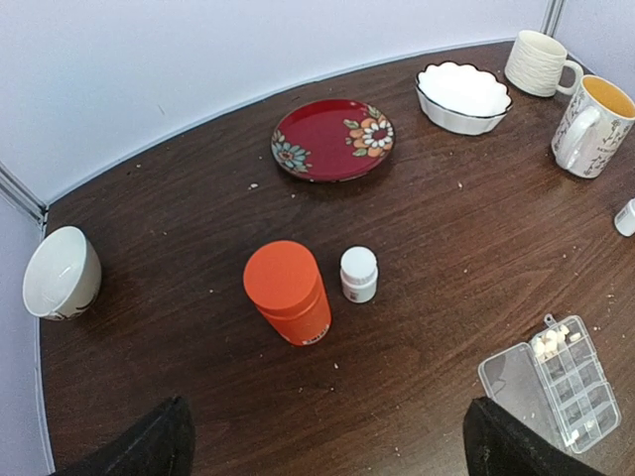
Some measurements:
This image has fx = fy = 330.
On which side, left or right, of the fingers is the patterned mug located at (598, 118)?
A. right
B. left
A.
Is the white bowl located at (63, 277) further left than the gripper is?
A. Yes
B. No
A.
how far do the fingers have to go forward to get to the small white bottle located at (358, 265)
A. 10.9 centimeters
B. 18.0 centimeters
B.
Give the along-axis distance from the fingertip plane to the orange bottle located at (283, 282).
A. 18.6 centimeters
B. 12.7 centimeters
C. 8.6 centimeters
B.
How far do I need to slide sideways to line up with the orange bottle located at (283, 282)?
A. 3.1 centimeters left
B. 3.1 centimeters right
A.
How far forward until the jaws are level with the patterned mug located at (598, 118)?
A. 13.0 centimeters
B. 25.6 centimeters
C. 50.4 centimeters
B.
Is the tool tip left of the small white bottle located at (358, 265)?
A. Yes
B. No
A.
Robot, how far forward along the gripper's pointing direction is the white bowl located at (63, 277) from your fingertips?
A. 37.3 centimeters
B. 13.1 centimeters
C. 22.1 centimeters
C.
